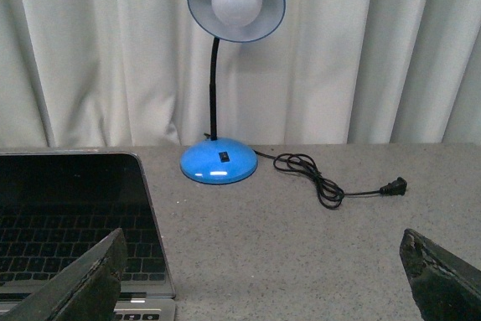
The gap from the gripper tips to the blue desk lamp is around 13.3 inches.
